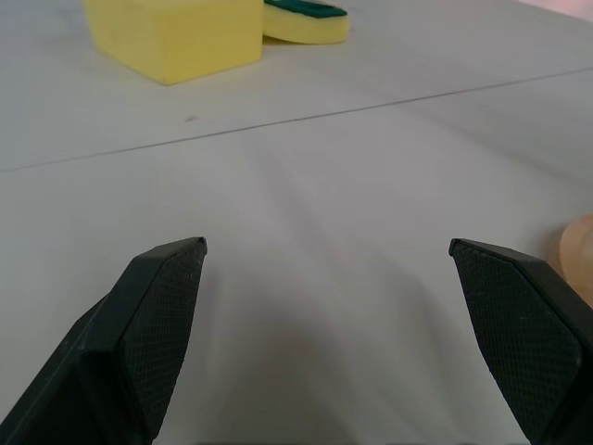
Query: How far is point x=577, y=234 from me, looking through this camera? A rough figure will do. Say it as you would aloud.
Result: Six inches.
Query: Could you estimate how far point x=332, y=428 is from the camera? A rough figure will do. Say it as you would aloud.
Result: Four inches.
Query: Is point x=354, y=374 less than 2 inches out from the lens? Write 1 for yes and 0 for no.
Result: 0
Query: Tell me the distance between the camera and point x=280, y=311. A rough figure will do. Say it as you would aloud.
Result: Five inches.
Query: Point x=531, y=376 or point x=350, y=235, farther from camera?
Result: Point x=350, y=235.
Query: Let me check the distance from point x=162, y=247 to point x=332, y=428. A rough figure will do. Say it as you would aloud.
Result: Three inches.
